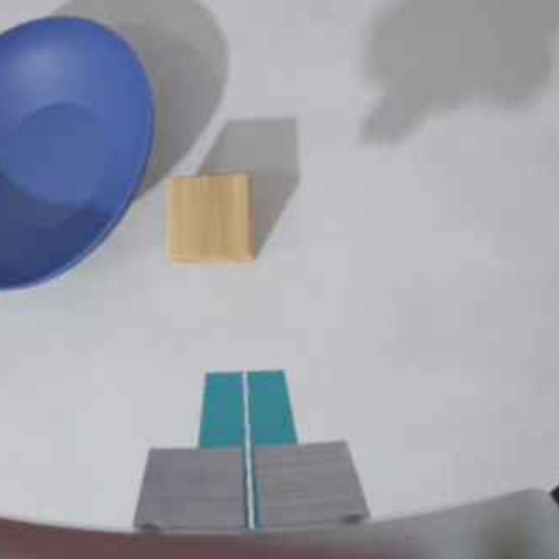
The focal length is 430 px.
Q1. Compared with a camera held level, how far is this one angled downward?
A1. 87 deg

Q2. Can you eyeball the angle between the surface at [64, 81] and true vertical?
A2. 57 deg

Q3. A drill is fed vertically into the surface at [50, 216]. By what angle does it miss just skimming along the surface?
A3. 89 deg

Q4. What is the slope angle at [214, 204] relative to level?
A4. 0 deg

